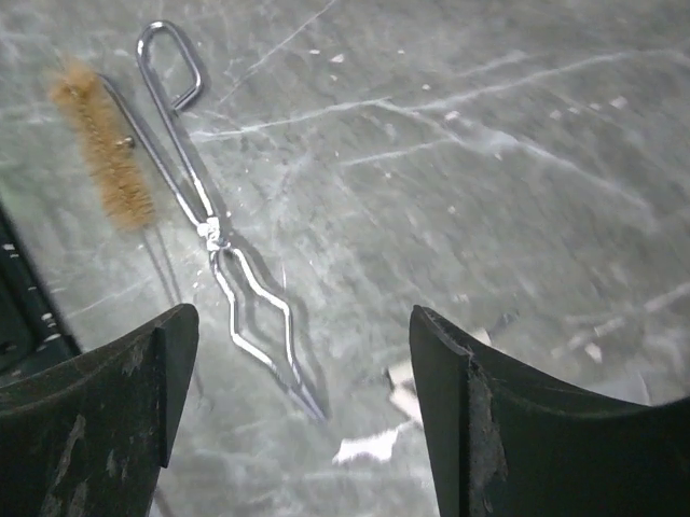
**how far away is point [119, 133] from the camera in this shot
I need it in centimeters. Roughly is fine. Leave out the unit.**
26

**Range to point [623, 166] in centimeters? Roughly is fine. Leave out the unit.**
24

**Can you tell how far point [286, 181] is from the camera in centimeters? Roughly is fine. Leave out the unit.**
25

**Estimate depth: point [534, 351]. I need it in centimeters. Roughly is fine. Leave out the unit.**
25

**How far from point [623, 166] is point [21, 31] in centimeters? Roughly is fine. Leave out the unit.**
34

**Please give distance of point [286, 181] from point [412, 385]. I need it in centimeters. Roughly is fine. Leave out the unit.**
13

**Find the distance between point [534, 351] and point [249, 347]. I need it in centimeters. Roughly is fine. Leave out the unit.**
15

